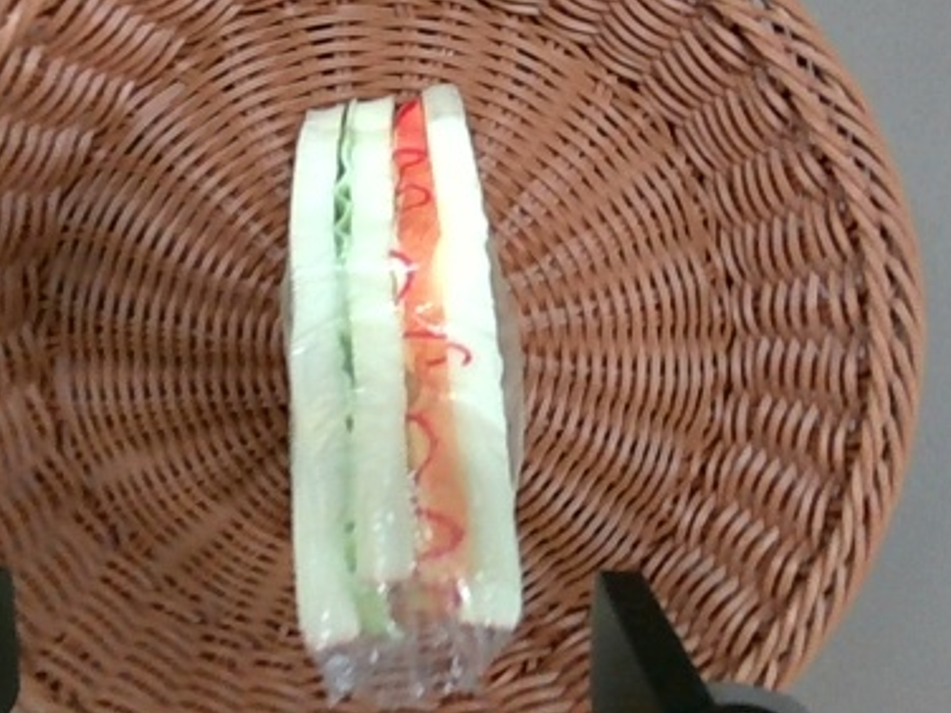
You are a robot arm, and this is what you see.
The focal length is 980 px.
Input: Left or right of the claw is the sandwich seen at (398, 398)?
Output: right
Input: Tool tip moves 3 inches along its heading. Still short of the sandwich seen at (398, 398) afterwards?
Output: nope
